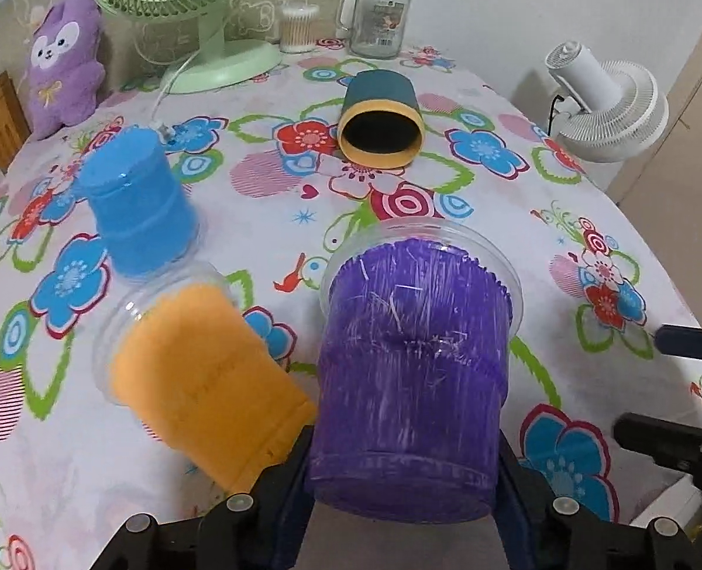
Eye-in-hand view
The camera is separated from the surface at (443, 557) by 4.9 in.
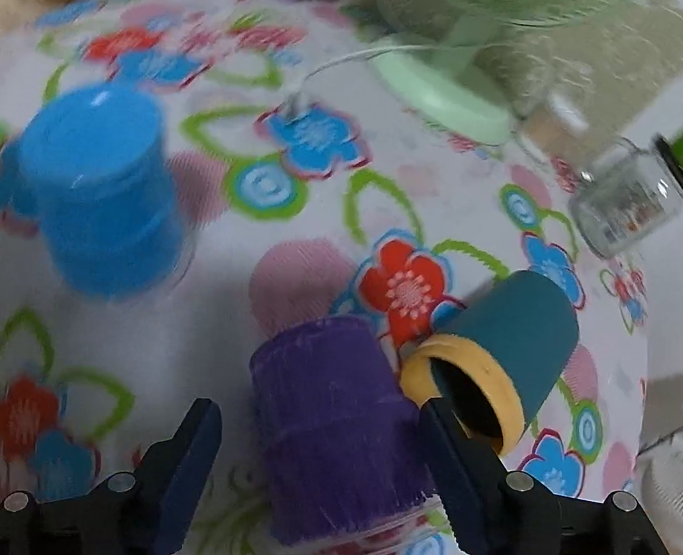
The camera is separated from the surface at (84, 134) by 3.8 in.
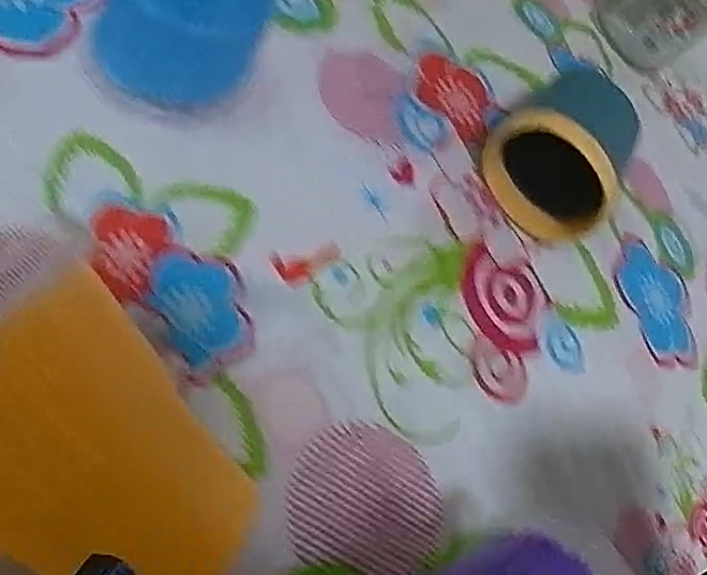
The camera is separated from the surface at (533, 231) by 12.6 in.
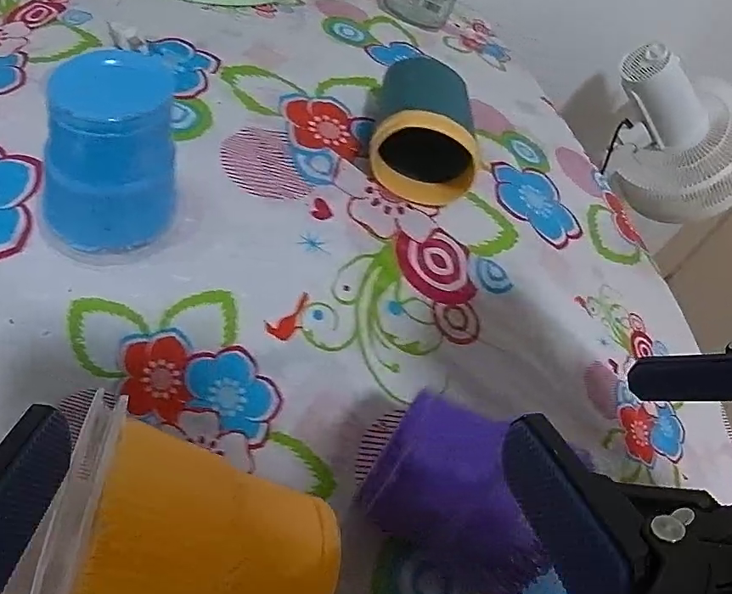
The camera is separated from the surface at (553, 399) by 10.7 in.
